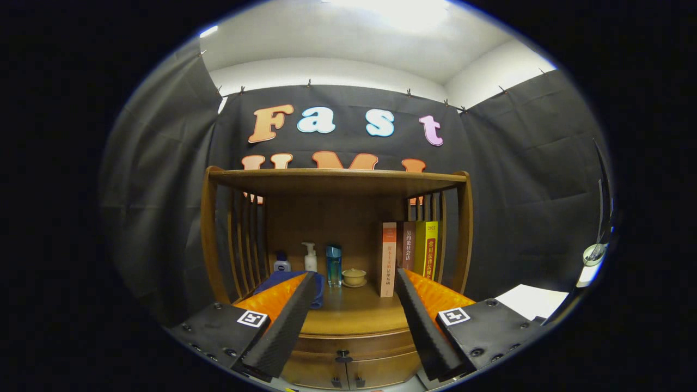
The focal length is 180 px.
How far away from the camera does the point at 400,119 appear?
1.112 metres

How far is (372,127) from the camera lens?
3.467 feet

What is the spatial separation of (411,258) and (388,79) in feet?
5.764

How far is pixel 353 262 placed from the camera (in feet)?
2.067

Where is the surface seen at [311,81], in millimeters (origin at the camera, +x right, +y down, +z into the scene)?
(-350, -1154, 1103)

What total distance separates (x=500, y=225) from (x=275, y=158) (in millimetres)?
1504

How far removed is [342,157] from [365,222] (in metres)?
0.496

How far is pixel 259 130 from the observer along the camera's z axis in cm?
87.7

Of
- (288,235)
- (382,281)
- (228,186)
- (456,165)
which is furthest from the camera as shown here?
(456,165)

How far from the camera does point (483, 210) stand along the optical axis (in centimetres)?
105.9

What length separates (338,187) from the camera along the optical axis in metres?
0.448

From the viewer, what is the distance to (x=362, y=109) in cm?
107.1

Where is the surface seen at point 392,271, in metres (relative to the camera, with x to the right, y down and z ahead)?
(0.113, 0.225, 0.476)

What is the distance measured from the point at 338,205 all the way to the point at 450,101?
73.01 inches

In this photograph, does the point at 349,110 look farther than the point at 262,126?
Yes

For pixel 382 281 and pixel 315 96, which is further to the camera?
pixel 315 96

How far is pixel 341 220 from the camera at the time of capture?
25.34 inches
